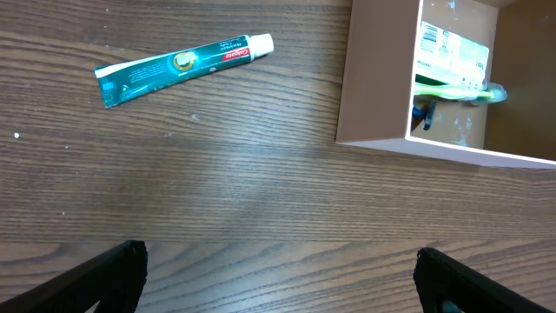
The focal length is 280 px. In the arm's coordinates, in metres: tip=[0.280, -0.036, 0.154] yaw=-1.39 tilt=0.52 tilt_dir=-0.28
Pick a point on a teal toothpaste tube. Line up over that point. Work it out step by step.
Teal toothpaste tube: pixel (132, 78)
Going straight down, the gripper lands at: (232, 195)
Offset right in the image ≈ -0.082 m
Offset up in the image ≈ 0.096 m
Image right, in the arm's axes = (cos(yaw), sin(yaw)) = (cos(-1.39), sin(-1.39)) = (0.180, -0.984)
Image up, in the arm's axes = (-sin(yaw), cos(yaw)) = (0.984, 0.180)
Move = offset right * image right + offset up * image up = -0.082 * (0.180, -0.984) + 0.096 * (0.984, 0.180) = (0.080, 0.098) m
Goal = tip + move = (0.280, -0.036) + (0.080, 0.098) = (0.360, 0.062) m
Distance to move = sqrt(0.080^2 + 0.098^2) = 0.127 m
Lined up already (within 0.02 m)? 0.127 >= 0.02, so no
